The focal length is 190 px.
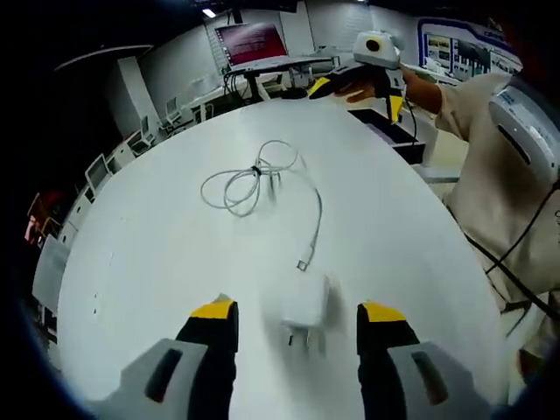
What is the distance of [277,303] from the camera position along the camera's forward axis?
15.4 cm

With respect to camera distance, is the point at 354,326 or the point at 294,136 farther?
the point at 294,136

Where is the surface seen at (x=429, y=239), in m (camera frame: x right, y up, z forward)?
(0.147, -0.026, 0.161)

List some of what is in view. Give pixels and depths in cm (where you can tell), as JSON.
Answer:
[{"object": "thin white Type-C cable", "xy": [256, 170]}, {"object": "round white counter", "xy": [157, 254], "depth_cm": 21.5}, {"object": "white square charger adapter", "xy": [305, 308], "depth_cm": 11.5}]

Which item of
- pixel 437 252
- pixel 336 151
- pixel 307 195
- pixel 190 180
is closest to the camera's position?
pixel 437 252

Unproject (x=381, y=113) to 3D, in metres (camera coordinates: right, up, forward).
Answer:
(0.352, 0.410, 0.597)

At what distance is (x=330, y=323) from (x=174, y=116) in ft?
14.217

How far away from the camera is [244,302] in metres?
0.158

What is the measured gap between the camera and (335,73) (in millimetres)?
240

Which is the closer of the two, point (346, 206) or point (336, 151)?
point (346, 206)

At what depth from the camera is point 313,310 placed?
0.113 m

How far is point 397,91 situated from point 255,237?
0.951 feet

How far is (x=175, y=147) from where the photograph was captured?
49.7 cm

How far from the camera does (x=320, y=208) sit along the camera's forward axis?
0.708ft

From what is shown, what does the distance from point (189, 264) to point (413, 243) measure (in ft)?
0.845

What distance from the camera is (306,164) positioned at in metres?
0.278

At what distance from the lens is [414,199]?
0.650 feet

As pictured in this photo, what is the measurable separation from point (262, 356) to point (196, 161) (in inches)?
15.86
